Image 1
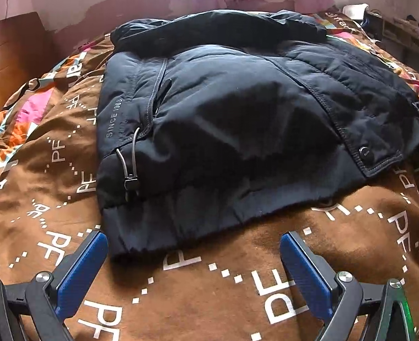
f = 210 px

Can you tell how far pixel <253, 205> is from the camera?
0.128 m
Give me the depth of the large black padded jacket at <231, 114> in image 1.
0.147 m
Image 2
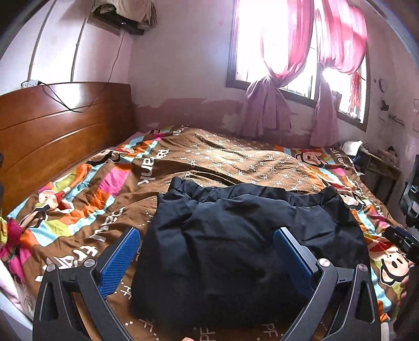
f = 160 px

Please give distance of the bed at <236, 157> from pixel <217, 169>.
0.174 m
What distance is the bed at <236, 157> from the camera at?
0.789 m
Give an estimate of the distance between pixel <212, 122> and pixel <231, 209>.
1.255 m
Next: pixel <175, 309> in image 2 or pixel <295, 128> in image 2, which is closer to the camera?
Pixel <175, 309> in image 2
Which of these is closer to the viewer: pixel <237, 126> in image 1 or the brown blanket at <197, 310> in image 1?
The brown blanket at <197, 310> in image 1
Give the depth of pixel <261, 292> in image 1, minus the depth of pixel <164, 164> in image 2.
-0.591 m
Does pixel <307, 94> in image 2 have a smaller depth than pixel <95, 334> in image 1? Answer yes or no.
No
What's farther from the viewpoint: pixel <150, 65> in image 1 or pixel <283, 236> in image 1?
Pixel <150, 65> in image 1
